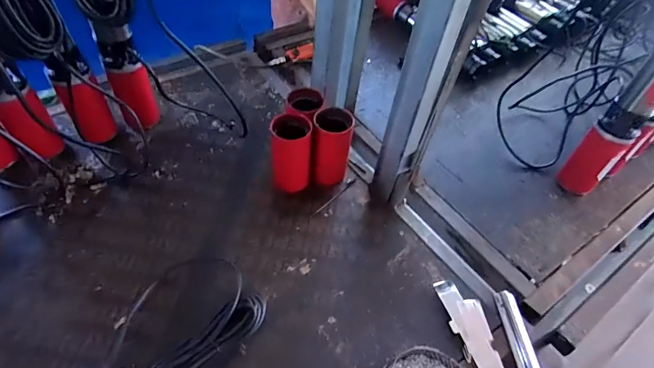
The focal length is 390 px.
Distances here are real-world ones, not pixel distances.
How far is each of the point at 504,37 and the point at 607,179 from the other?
1.871 ft

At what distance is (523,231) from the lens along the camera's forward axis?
80.9 centimetres

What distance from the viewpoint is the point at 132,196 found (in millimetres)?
794

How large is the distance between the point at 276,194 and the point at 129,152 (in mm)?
327

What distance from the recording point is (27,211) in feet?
2.453

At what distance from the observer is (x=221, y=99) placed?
1.010m

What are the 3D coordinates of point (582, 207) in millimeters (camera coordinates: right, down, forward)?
(589, 55, 897)

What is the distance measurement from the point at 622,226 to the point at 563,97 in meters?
0.458

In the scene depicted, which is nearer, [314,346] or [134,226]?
[314,346]

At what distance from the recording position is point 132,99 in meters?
0.871

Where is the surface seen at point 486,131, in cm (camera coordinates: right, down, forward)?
(42.2, -13.9, 103.0)

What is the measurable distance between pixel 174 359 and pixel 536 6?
5.230 ft

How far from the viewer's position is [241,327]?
0.589 m

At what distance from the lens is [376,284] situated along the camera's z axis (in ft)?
2.275

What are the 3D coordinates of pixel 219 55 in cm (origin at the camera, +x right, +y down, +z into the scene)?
(-30.2, -36.0, 109.3)

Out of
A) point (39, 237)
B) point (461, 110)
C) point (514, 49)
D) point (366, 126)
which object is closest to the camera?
point (39, 237)

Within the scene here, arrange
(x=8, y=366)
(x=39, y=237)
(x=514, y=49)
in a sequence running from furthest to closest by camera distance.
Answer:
(x=514, y=49) → (x=39, y=237) → (x=8, y=366)

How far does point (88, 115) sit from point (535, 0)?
150.8cm

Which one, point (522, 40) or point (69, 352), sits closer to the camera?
point (69, 352)

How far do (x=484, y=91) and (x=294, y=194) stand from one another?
2.311ft

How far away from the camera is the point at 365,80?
113.3 centimetres

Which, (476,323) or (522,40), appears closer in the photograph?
(476,323)

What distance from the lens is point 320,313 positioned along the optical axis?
2.144 feet
